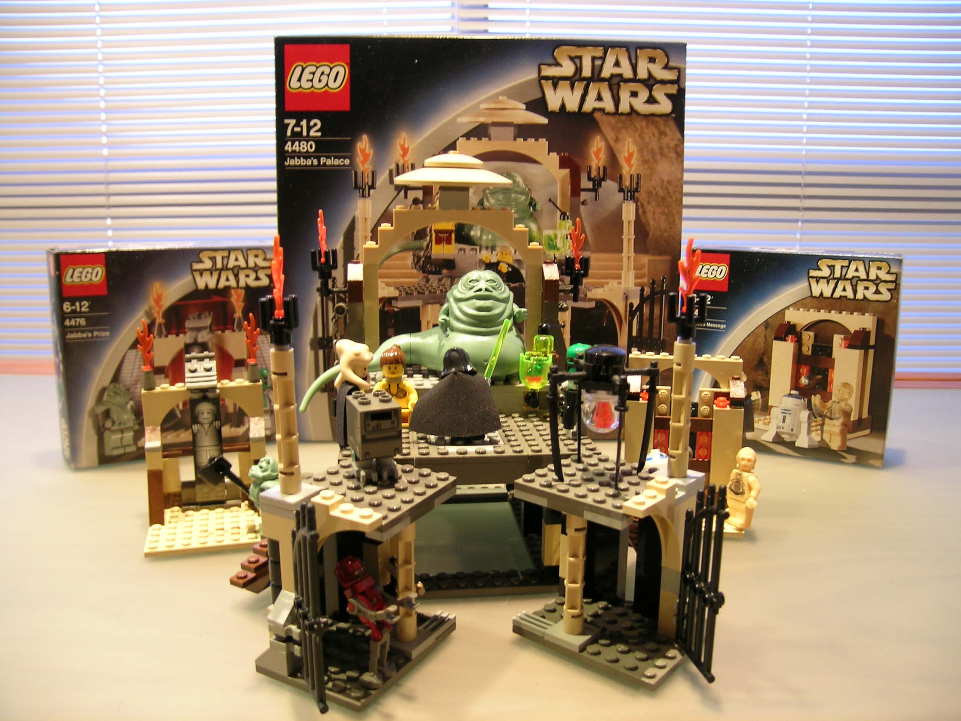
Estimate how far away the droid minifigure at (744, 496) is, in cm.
40.5
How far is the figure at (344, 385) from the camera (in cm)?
34.4
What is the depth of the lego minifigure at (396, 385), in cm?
36.4
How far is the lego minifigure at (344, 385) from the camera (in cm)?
34.4
